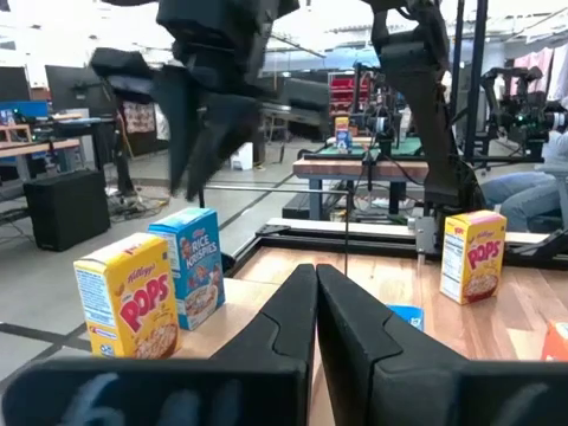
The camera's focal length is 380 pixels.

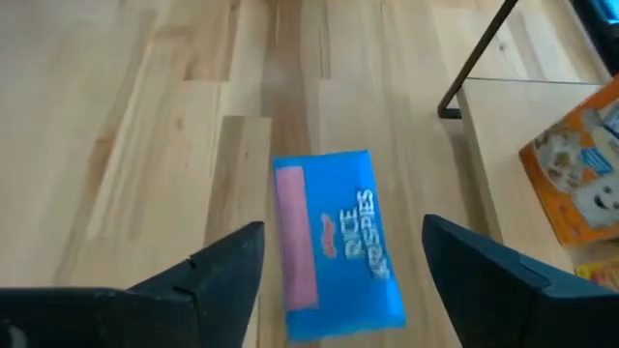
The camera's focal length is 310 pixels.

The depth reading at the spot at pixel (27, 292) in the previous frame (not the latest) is 2.6 m.
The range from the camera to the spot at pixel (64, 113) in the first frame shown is 4.3 m.
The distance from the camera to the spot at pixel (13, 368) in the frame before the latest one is 1.8 m.
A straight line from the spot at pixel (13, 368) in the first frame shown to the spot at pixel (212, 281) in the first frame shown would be 2.0 m long.
